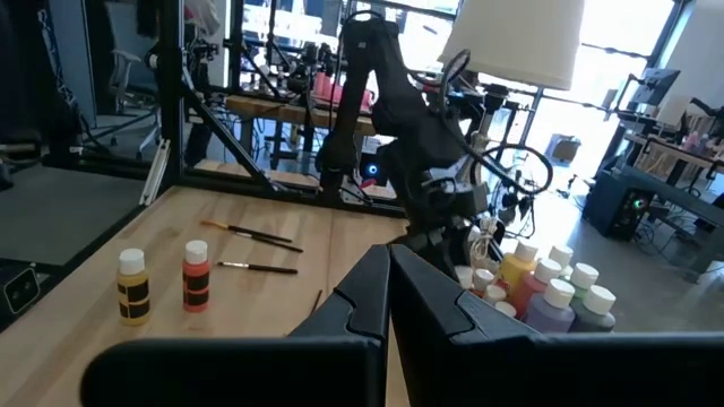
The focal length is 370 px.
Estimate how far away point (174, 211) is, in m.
0.730
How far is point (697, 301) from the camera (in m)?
2.488
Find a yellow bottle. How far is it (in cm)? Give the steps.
Location: (518, 261)
Edges: (500, 283), (534, 246)
Size in the image = sqrt((534 - 500)^2 + (283 - 246)^2) = 50 px
True size ≈ 6.9 cm
Distance = focal length * true size / size in the image = 370 * 6.9 / 50 = 51.1 cm
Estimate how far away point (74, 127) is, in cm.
79.5
